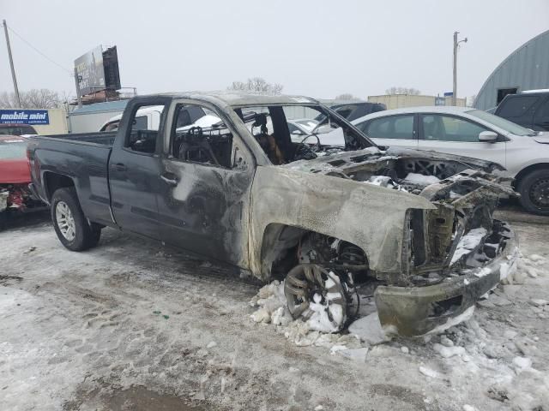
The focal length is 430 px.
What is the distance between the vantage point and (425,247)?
109 inches

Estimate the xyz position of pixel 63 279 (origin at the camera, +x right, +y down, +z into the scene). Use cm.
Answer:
(-230, 81, 468)

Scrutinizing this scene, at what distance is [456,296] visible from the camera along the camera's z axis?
2.73 meters

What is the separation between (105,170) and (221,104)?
1.63 m

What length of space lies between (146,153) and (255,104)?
3.78 ft

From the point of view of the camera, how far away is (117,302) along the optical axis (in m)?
4.04

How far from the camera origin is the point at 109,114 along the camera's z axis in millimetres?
23719

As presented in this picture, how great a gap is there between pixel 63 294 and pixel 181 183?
174 cm

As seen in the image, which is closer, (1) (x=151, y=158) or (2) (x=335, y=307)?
(2) (x=335, y=307)

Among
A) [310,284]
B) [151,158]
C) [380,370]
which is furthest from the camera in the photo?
[151,158]

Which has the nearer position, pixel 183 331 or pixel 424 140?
pixel 183 331

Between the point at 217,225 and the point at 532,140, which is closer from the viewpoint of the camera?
the point at 217,225

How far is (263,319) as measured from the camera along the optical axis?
3562mm

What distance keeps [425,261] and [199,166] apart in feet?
6.59

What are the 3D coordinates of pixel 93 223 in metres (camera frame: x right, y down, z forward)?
(-2.25, 0.23, 5.35)

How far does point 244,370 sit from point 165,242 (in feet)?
5.72

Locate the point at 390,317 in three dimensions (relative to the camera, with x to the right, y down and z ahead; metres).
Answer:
(0.73, 0.71, 2.72)

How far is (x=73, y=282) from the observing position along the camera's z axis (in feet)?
15.0

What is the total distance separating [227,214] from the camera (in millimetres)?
3566

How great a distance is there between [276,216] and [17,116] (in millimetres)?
24763

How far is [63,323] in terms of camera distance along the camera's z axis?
12.1ft

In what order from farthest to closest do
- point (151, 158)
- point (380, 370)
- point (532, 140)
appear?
point (532, 140) > point (151, 158) > point (380, 370)

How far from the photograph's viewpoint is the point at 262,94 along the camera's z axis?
439 centimetres
